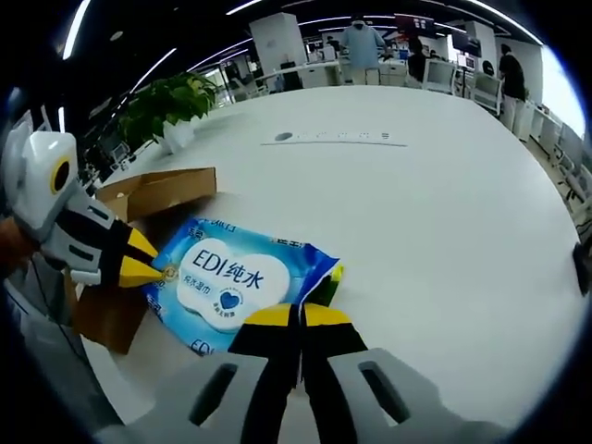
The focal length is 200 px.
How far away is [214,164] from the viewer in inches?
15.39

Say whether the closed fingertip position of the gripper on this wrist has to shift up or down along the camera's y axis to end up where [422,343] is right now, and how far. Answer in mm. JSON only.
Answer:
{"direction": "down", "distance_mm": 42}

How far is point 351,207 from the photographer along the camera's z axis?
0.217 meters

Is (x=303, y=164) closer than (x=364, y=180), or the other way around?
(x=364, y=180)

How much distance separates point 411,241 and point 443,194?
0.096 m

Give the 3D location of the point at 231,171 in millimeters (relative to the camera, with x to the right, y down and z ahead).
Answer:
(-121, -87, 343)

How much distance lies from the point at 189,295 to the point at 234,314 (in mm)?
48

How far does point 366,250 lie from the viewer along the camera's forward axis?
17.7 cm

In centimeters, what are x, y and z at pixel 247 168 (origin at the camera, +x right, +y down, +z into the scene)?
(-8.9, -8.9, 33.5)

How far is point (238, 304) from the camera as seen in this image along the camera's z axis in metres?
0.125

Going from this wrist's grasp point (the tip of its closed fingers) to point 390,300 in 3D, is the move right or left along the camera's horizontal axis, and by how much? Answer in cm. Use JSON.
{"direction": "right", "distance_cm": 6.7}

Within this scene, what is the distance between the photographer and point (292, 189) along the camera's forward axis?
10.38 inches

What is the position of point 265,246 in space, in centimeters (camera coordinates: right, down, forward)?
(-2.7, 2.4, 16.1)

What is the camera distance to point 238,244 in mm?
170

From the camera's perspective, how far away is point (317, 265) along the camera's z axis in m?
0.142

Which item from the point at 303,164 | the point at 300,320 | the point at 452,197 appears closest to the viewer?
the point at 300,320

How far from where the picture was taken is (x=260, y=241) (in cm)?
16.5

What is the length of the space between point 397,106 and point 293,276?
53.8cm

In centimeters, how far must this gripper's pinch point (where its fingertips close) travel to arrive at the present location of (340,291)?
3.9

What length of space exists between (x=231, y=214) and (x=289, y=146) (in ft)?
0.595

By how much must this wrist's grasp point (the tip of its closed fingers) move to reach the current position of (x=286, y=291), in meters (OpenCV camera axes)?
(-0.019, -0.003, 0.005)

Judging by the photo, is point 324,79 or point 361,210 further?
point 324,79

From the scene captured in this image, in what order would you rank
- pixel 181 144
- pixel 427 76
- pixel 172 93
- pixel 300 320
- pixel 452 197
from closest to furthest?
1. pixel 300 320
2. pixel 452 197
3. pixel 172 93
4. pixel 181 144
5. pixel 427 76

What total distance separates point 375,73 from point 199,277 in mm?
2745

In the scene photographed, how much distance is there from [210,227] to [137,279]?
0.311 feet

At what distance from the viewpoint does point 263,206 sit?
25.3 cm

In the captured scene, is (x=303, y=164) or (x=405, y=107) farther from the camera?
(x=405, y=107)
